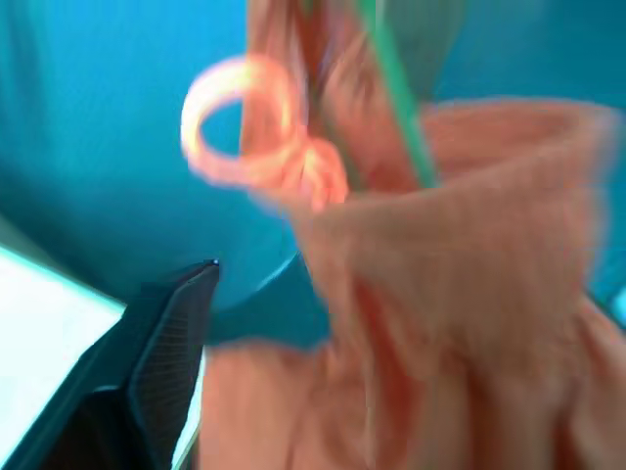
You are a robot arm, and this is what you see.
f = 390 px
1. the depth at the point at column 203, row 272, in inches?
4 in.
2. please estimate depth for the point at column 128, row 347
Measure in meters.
Maybe 0.06 m.
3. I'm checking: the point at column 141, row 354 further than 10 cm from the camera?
no
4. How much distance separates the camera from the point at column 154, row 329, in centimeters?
Approximately 7 cm.
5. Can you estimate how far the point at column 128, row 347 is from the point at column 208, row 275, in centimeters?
Best guess: 4 cm.
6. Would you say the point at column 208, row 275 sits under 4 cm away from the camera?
no
